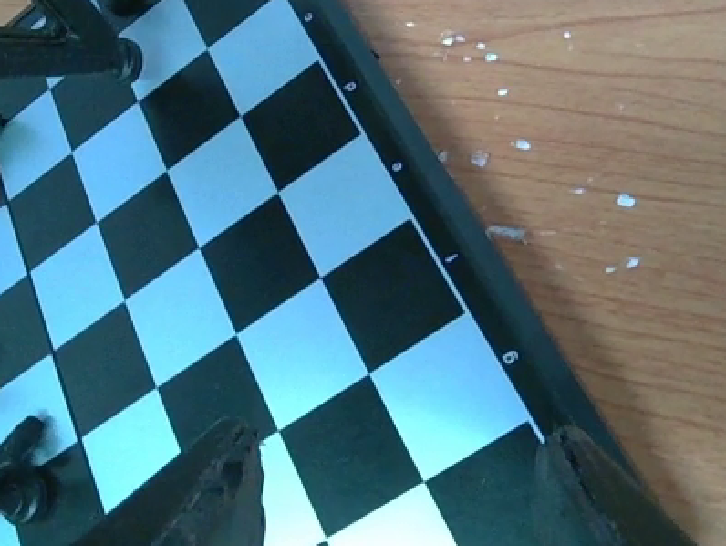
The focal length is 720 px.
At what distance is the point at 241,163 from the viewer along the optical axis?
0.228 m

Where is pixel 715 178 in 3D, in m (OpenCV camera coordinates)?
(0.096, -0.026, 0.187)

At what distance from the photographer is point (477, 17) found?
223 millimetres

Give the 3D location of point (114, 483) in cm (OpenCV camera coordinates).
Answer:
(-7.5, 6.3, 22.5)

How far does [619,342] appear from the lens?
190 millimetres

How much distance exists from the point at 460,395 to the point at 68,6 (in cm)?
15.7

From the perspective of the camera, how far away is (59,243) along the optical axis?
0.252 metres

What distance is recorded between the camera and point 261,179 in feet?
0.736

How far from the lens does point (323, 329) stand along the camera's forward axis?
20.7 centimetres

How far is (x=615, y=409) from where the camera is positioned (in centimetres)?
18.8

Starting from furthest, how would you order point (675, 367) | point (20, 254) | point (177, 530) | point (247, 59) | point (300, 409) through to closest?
point (20, 254)
point (247, 59)
point (300, 409)
point (675, 367)
point (177, 530)

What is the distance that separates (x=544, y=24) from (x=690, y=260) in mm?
84

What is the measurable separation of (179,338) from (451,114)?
0.109m

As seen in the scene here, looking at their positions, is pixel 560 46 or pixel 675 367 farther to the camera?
pixel 560 46

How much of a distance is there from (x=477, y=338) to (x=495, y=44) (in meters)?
0.095

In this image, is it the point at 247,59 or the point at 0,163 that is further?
the point at 0,163

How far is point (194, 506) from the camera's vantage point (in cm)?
7.0

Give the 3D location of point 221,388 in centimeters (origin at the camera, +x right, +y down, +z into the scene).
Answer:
(-4.1, 3.3, 21.6)

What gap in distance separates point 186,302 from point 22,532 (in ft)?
0.293

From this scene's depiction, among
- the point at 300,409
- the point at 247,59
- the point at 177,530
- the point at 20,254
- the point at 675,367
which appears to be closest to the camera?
the point at 177,530

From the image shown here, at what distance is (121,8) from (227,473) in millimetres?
230

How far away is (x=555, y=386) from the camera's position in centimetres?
18.0

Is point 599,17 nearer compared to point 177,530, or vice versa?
point 177,530
